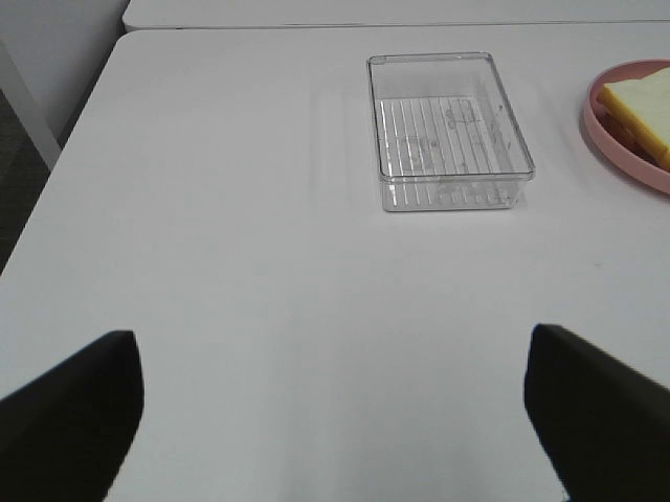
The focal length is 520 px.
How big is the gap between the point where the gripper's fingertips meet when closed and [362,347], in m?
0.273

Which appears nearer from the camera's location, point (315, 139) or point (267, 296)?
point (267, 296)

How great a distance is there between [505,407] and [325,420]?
0.406 feet

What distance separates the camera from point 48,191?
49.8cm

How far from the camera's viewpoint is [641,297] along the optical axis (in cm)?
41.5

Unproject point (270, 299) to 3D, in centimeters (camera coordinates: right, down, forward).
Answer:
(-5.0, 5.8, 41.5)

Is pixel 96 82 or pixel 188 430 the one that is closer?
pixel 188 430

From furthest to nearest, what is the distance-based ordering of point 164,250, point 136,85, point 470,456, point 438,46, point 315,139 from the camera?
point 438,46, point 136,85, point 315,139, point 164,250, point 470,456

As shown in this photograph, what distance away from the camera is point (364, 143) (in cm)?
53.9

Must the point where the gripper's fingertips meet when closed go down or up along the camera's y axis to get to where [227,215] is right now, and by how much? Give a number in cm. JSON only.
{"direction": "up", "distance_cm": 4.3}

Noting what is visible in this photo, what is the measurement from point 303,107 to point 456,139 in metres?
0.173

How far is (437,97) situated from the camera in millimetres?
590

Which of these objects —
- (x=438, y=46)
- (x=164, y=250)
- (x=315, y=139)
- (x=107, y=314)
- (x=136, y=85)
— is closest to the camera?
(x=107, y=314)

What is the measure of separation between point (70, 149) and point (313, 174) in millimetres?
254

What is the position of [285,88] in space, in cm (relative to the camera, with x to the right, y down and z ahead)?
(-5.6, -16.3, 60.3)

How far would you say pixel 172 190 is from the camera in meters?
0.497

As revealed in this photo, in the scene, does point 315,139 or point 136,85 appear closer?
point 315,139

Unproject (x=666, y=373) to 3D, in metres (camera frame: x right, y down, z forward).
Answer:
(0.238, 0.104, 0.373)

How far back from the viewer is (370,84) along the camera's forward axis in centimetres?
53.0

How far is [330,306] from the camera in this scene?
41.0cm

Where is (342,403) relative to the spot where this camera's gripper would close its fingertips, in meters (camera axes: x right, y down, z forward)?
(0.007, 0.090, 0.239)

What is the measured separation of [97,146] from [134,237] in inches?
5.50

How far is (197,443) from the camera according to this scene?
1.126 feet

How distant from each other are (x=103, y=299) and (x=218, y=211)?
123 millimetres

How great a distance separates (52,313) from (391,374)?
0.267 meters

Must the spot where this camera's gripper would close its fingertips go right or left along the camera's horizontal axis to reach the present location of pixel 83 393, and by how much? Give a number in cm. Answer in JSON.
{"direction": "left", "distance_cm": 4.5}

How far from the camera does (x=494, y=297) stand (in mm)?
416
